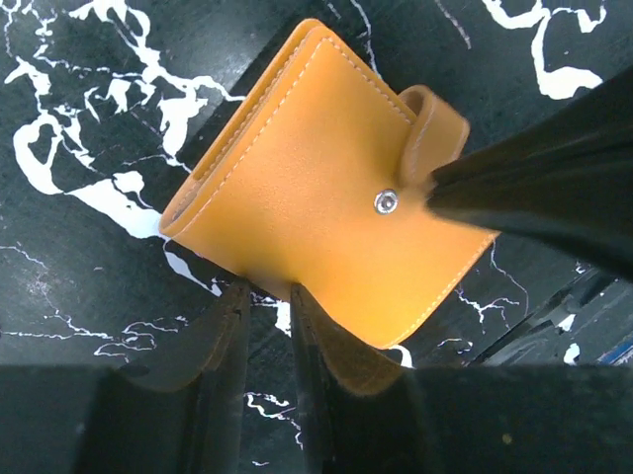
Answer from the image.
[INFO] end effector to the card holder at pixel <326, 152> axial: 0.8 inches
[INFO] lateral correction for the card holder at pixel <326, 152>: right
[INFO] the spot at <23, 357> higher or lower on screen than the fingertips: lower
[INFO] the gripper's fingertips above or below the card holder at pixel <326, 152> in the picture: below
